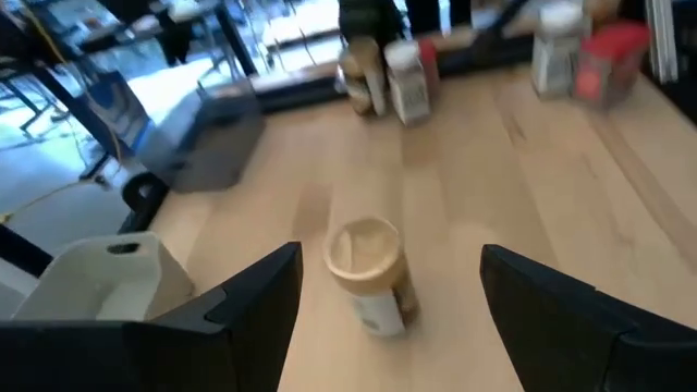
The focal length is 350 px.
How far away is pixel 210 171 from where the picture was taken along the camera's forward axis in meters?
0.511

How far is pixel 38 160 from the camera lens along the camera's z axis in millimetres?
2993

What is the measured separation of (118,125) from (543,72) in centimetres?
282.7

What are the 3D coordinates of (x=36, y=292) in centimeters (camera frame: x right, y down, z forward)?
(-33.6, 9.9, 37.2)

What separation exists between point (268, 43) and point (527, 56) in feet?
9.576

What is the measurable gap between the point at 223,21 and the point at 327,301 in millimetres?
2082

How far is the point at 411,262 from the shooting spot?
1.210 ft

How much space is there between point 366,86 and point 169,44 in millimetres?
2536

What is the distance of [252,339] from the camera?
2.71 inches

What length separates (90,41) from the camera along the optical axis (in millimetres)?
1807

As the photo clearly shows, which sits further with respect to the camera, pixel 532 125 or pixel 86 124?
pixel 86 124

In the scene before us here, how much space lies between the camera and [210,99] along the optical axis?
664mm

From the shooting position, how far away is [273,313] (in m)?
0.080

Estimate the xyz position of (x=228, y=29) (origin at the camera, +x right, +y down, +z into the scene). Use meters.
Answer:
(-0.711, -0.976, 2.013)

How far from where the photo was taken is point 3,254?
1285 mm

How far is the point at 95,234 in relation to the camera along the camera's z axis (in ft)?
6.768

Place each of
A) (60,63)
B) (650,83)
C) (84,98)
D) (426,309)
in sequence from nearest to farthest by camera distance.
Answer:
(426,309) → (650,83) → (60,63) → (84,98)

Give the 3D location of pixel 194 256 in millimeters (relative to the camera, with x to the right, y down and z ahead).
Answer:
(-205, 74, 458)

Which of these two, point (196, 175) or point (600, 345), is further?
point (196, 175)

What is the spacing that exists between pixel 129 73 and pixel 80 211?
5.172ft

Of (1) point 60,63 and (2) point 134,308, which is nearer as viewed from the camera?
(2) point 134,308

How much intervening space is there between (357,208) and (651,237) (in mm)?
295

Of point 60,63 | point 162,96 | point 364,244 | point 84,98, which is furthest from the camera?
point 162,96
